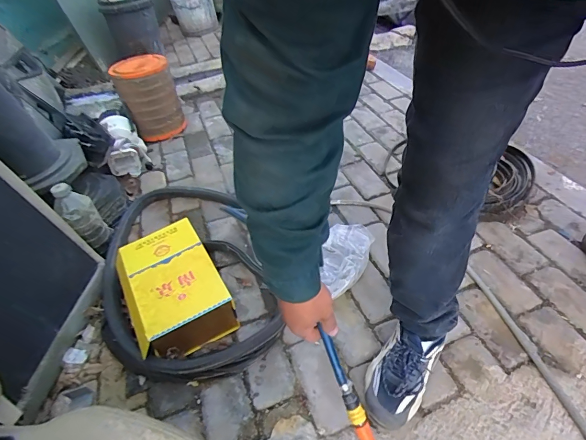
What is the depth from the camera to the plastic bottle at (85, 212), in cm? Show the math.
Opposite edges: (53, 186), (108, 241)
Physical size across the view ~ 20.7 cm
Apparent size = sqrt((108 - 53)**2 + (241 - 186)**2) = 78 px
Focal length ~ 370 px
Distance = focal length * physical size / apparent size = 370 * 20.7 / 78 = 98.2 cm
